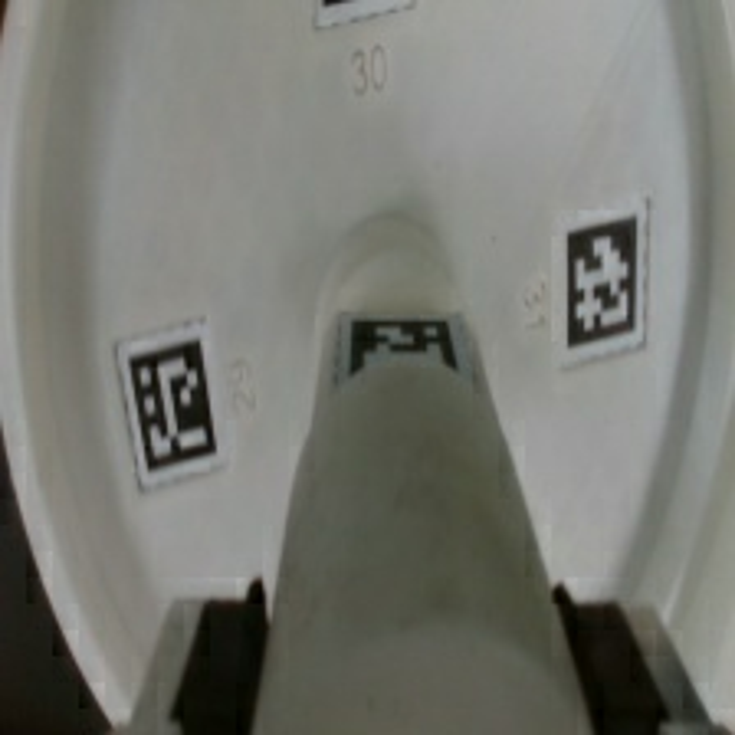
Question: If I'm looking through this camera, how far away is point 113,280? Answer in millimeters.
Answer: ~134 mm

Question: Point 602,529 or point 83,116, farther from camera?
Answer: Point 602,529

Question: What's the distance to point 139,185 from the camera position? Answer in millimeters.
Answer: ~130 mm

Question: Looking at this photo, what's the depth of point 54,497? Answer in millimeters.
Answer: ~136 mm

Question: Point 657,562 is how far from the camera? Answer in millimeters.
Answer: ~157 mm

